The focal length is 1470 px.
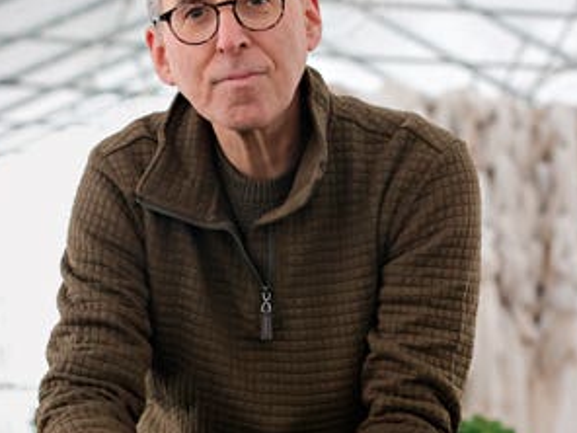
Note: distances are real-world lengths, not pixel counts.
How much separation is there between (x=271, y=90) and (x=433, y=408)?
0.39 metres

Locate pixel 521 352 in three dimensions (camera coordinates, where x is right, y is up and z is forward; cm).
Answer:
(102, -60, 645)

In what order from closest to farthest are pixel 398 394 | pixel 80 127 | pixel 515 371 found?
pixel 398 394 < pixel 515 371 < pixel 80 127

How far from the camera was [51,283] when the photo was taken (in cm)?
903

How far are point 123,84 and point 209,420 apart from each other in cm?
966

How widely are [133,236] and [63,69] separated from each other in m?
8.57

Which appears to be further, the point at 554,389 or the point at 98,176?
the point at 554,389

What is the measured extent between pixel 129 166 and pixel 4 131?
31.1 ft

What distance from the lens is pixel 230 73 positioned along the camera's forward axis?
63.2 inches

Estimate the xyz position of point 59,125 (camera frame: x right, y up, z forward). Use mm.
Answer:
(-1740, 688, 11179)

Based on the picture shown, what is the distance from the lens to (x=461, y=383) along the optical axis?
5.63 ft

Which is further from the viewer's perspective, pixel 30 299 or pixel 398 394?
pixel 30 299

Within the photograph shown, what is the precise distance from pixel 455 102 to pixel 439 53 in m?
3.96

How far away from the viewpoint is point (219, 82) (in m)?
1.62

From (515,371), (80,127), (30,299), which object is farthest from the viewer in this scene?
(80,127)

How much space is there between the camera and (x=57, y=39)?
369 inches

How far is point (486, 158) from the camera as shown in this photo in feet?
21.8

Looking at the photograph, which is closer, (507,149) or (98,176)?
(98,176)

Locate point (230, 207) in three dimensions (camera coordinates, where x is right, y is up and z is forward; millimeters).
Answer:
(-68, 10, 1740)

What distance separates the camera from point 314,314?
168 centimetres

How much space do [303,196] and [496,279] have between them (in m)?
4.89

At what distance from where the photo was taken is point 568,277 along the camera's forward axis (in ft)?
21.8

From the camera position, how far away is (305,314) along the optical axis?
168 cm
